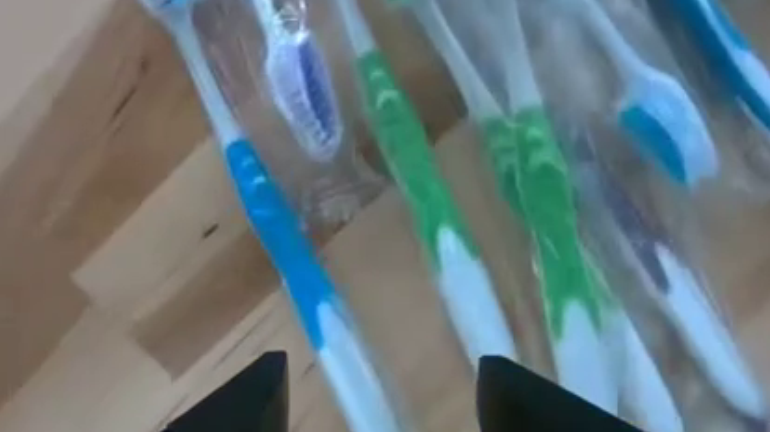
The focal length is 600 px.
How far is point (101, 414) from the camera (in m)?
0.191
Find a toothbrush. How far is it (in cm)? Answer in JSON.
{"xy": [451, 248], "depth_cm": 17.4}
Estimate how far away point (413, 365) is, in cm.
18.7
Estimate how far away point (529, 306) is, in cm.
18.2
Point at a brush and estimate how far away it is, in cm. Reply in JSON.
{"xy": [296, 73], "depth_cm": 15.7}
